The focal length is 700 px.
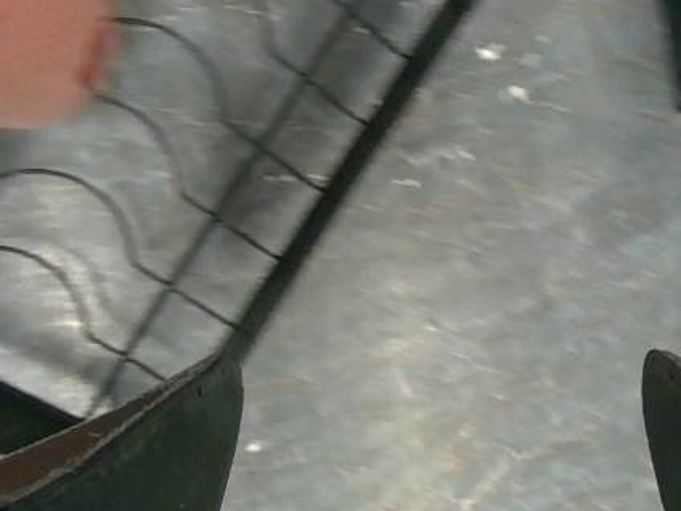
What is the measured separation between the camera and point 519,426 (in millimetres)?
375

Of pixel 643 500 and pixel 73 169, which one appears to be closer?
pixel 73 169

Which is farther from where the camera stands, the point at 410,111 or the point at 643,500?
the point at 643,500

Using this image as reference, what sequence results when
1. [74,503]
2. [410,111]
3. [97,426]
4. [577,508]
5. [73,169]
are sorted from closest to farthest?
1. [74,503]
2. [97,426]
3. [73,169]
4. [410,111]
5. [577,508]

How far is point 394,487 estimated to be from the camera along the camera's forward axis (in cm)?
36.6

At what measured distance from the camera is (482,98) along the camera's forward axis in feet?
1.137

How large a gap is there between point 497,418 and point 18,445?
0.748 ft

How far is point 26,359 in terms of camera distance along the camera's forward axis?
1.066 ft

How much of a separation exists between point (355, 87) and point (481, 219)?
0.091 metres

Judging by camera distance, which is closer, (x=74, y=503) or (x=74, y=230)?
(x=74, y=503)

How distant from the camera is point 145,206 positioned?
12.81 inches

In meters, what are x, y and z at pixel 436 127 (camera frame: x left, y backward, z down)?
(-0.048, -0.345, -0.063)

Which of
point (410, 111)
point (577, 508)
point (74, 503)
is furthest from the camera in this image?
point (577, 508)

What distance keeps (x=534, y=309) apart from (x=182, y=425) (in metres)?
0.281

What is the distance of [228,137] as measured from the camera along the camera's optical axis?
32.8 cm

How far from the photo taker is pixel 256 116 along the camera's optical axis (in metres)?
0.328

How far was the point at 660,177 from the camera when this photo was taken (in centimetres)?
37.1

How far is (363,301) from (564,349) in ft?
0.391

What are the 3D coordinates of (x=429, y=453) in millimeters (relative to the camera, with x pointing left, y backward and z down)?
(-48, -367, 107)

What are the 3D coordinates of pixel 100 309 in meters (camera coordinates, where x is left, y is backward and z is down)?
(0.105, -0.327, 0.024)

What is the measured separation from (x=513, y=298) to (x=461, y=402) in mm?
63

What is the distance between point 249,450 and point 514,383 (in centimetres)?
14.4

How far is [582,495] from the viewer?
1.276 ft
